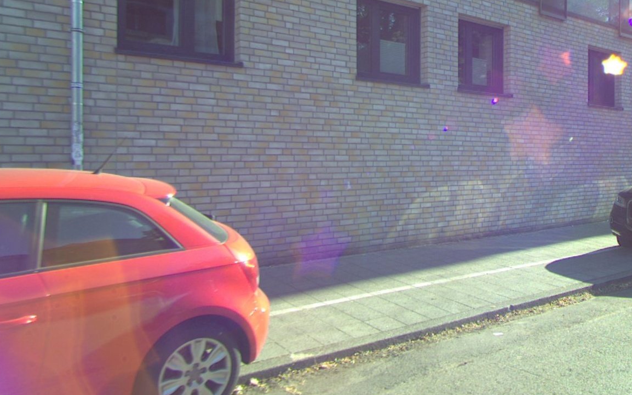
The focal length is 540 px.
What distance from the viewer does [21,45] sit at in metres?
5.65

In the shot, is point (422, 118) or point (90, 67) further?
point (422, 118)

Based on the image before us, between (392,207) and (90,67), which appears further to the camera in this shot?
(392,207)

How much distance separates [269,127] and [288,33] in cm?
124

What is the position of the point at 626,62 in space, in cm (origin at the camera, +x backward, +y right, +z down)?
(-1153, 713, -295)

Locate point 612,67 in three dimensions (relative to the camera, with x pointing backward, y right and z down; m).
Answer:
(-11.58, 6.80, -2.86)

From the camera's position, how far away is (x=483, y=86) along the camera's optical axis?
9.41 m

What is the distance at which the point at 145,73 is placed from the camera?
246 inches

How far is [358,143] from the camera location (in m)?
7.81

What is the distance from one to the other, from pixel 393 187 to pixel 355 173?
74 cm

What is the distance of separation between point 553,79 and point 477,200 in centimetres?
314

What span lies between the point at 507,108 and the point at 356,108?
3.40 metres

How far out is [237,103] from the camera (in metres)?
6.80

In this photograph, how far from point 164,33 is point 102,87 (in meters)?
1.51

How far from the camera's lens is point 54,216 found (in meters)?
3.12

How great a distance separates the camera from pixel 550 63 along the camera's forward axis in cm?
1007

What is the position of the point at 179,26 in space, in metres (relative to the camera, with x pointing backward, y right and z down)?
(-6.62, -1.61, -1.96)

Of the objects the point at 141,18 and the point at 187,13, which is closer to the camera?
the point at 187,13

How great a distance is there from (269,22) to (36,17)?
255 cm

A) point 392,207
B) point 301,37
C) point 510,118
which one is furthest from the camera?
point 510,118

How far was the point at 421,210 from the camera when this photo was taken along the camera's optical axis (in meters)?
8.49

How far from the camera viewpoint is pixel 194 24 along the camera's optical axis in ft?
22.0

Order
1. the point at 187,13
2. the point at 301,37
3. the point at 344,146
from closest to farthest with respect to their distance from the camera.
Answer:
the point at 187,13 < the point at 301,37 < the point at 344,146
